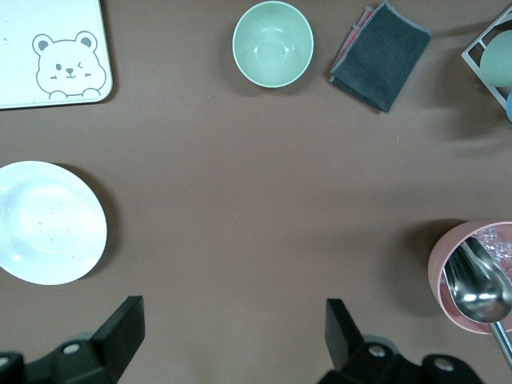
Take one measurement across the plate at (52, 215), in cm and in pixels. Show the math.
Physical size ≈ 21.8 cm
Opposite edges: (53, 165), (53, 284)
Size in the image = 284 - 165 = 119 px
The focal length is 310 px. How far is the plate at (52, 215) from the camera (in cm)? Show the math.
Distance = focal length × physical size / size in the image = 310 × 21.8 / 119 = 56.8 cm
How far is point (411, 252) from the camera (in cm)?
58.4
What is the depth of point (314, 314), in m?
0.61
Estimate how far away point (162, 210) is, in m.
0.56
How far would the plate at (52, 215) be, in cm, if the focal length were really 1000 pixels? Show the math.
Distance = focal length × physical size / size in the image = 1000 × 21.8 / 119 = 183.2 cm
